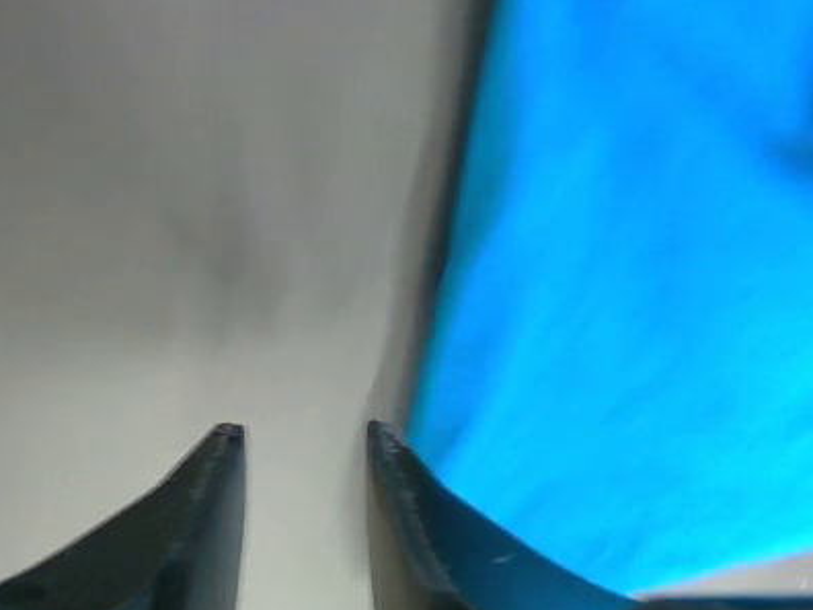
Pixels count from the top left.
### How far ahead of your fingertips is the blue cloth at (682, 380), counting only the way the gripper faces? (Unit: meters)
That'd be 0.039 m.

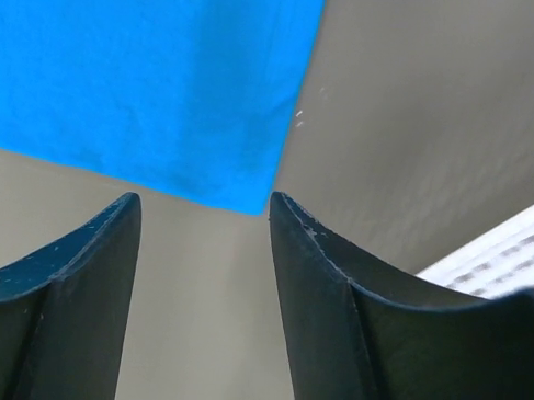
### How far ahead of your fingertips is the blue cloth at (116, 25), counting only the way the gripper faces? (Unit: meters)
That'd be 0.088 m.

